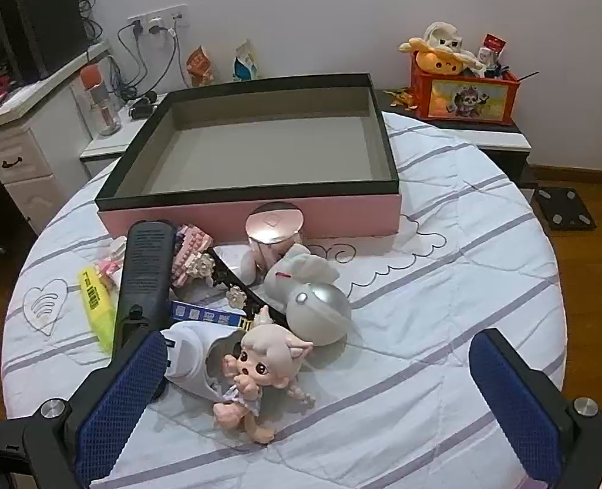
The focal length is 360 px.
**By how much does the camera's distance to pixel <244, 35> exceed its distance to the white charger at <197, 358> (cm)?**
The offset in depth of pixel <244, 35> relative to the white charger at <197, 358> is 89.5 centimetres.

**depth from camera for pixel <153, 236>
Report lengths in cm.**
In camera coordinates, pixel <153, 236> has a depth of 28.9 centimetres.

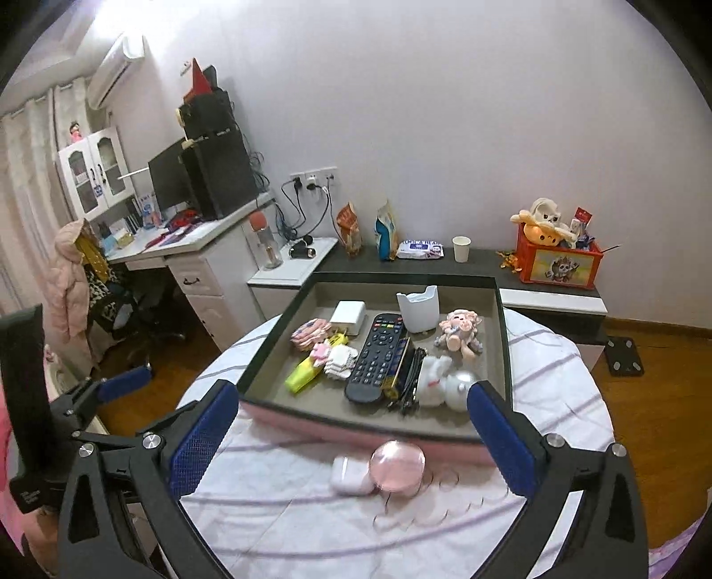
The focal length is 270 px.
**By how much does the camera's distance to the low dark shelf at <445, 262> exceed its distance to the pastel block toy at <310, 332> (cm)?**
The offset in depth of the low dark shelf at <445, 262> relative to the pastel block toy at <310, 332> is 69.8 centimetres.

**depth from camera for the white cup at <417, 310>
Report lengths in cm.**
In camera coordinates, the white cup at <417, 310> has a depth of 33.9 centimetres.

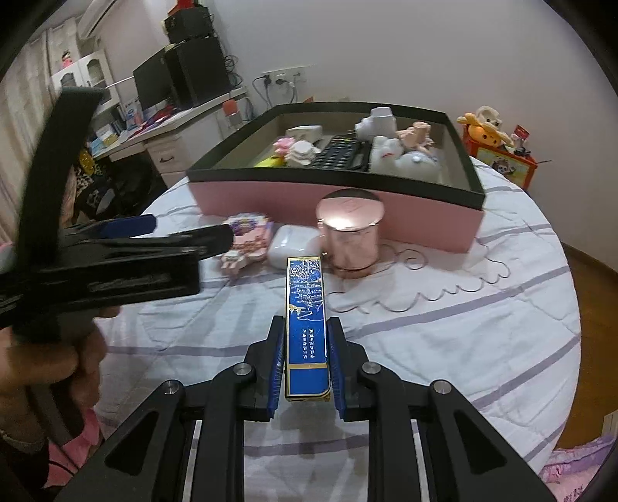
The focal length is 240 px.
**By how much does the camera's distance to pixel <428, 110> exceed its distance to pixel <188, 329> (cm)?**
The offset in depth of pixel <428, 110> relative to pixel <188, 329> is 9.6 centimetres.

**depth from camera for the pink storage box at <425, 220>
Report lengths in cm.**
In camera coordinates, the pink storage box at <425, 220> has a depth of 16.4 centimetres.

